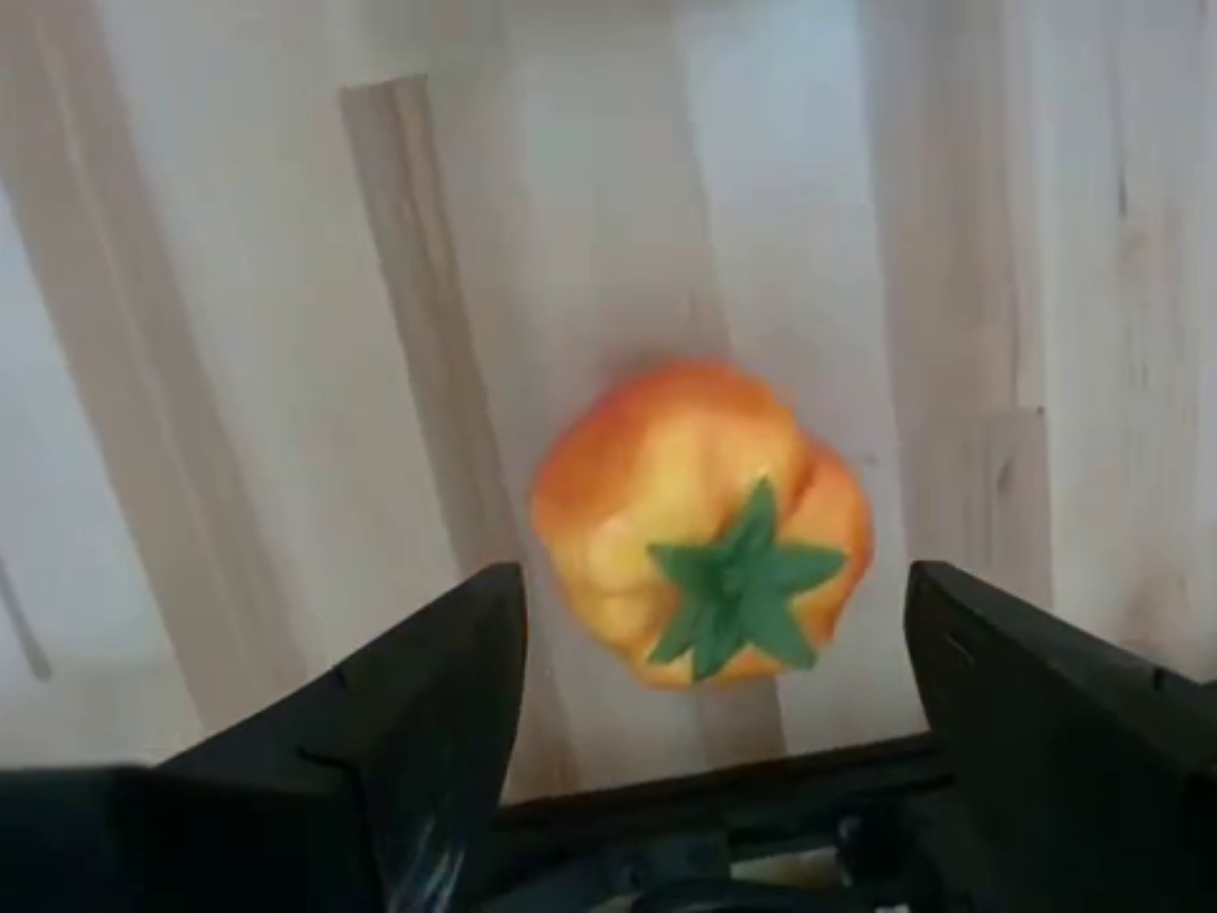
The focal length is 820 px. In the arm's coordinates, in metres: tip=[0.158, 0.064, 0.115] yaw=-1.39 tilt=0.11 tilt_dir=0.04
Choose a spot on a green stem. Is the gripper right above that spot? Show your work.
Green stem: pixel (701, 556)
Spot straight below the gripper: (684, 474)
Error right in the image ≈ 0.004 m
Error up in the image ≈ -0.017 m
Image right, in the arm's axes = (cos(yaw), sin(yaw)) = (cos(-1.39), sin(-1.39)) = (0.180, -0.984)
Image up, in the arm's axes = (-sin(yaw), cos(yaw)) = (0.984, 0.180)
Move = error right × image right + error up × image up = 0.004 × (0.180, -0.984) + (-0.017) × (0.984, 0.180) = (-0.016, -0.007) m
Goal = tip + move = (0.158, 0.064) + (-0.016, -0.007) = (0.142, 0.057) m
Distance to move = √((-0.016)² + (-0.007)²) = 0.017 m
Lined up (within 0.02 m)? 0.017 < 0.02, so yes
